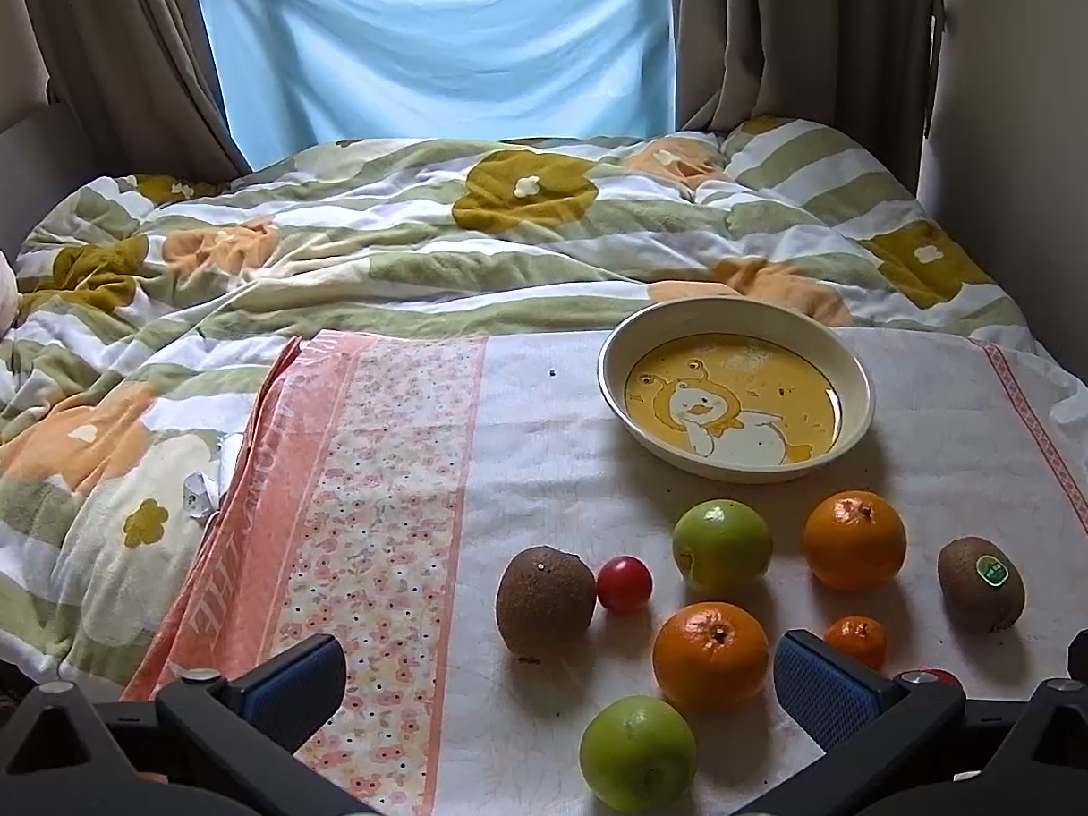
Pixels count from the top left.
Distance (the flowered quilt located at (44,502), the red tomato located at (625,583)):
768 millimeters
object width the red tomato located at (625,583):
31 millimeters
farthest of the red tomato located at (625,583) and the flowered quilt:
the flowered quilt
the pale blue sheet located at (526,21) depth value:
1333 millimeters
